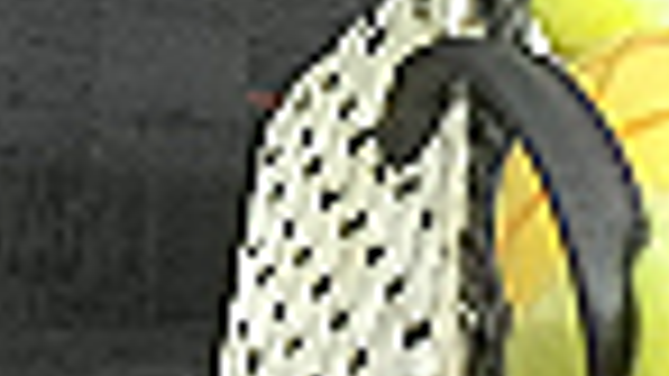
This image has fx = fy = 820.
range to the point at [206, 169]	36.5 inches
the point at [242, 59] depth	38.2 inches
the point at [59, 32] depth estimate	35.0 inches
estimated 3D distance, the point at [242, 59] to the point at [206, 307]	11.1 inches
distance between the point at [32, 87] and the point at [59, 32]	2.6 inches
Euclidean distance the point at [132, 188] to the point at [206, 169]	3.1 inches
